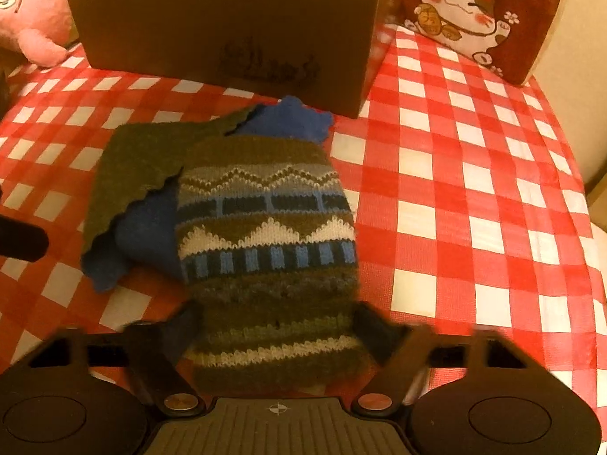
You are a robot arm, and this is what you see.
Q1. For a 100 mm opening, is the patterned knit sock narrow enough? Reply YES or NO.
A1. YES

Q2. What distance separates the patterned knit sock from the camera?
A2. Somewhere near 161 mm.

